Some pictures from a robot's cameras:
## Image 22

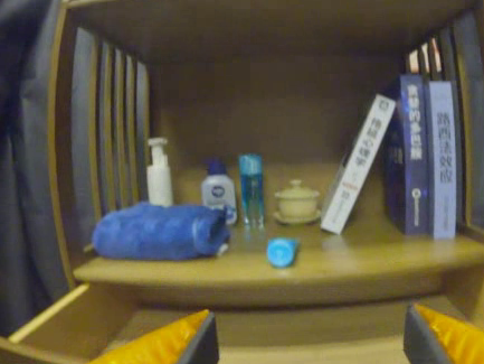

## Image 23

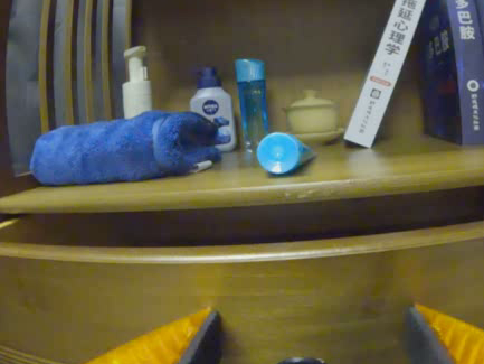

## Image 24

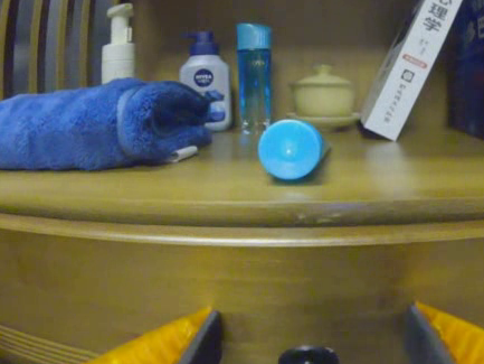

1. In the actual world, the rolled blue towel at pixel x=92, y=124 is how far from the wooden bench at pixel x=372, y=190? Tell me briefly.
Around 0.172 m.
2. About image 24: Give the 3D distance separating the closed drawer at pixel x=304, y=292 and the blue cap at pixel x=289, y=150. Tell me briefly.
Straight line: 0.078 m.
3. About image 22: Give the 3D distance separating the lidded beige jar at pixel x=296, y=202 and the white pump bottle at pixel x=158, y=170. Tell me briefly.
It comes to 0.248 m.
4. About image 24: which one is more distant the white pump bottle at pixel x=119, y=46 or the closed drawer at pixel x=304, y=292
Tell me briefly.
The white pump bottle is further away.
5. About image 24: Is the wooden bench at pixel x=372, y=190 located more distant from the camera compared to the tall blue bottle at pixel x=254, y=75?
No
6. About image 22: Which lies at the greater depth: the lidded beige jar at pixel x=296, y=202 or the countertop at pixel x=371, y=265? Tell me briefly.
My answer is the lidded beige jar.
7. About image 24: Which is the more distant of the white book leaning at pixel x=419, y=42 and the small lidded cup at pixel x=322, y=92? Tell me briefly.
That would be the small lidded cup.
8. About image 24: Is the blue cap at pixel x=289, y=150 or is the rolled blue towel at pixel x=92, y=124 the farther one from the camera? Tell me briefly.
The rolled blue towel.
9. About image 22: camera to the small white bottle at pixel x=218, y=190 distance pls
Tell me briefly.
Its depth is about 0.658 m.
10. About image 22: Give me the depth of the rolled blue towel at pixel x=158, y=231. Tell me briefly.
It's about 0.453 m away.
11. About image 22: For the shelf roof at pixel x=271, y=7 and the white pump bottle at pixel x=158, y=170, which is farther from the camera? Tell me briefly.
The white pump bottle sits farther back.
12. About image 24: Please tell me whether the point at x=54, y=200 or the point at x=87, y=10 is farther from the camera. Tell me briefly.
Looks like the point at x=87, y=10.
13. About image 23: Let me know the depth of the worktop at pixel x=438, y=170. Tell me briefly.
The worktop at pixel x=438, y=170 sits about 0.223 m away.
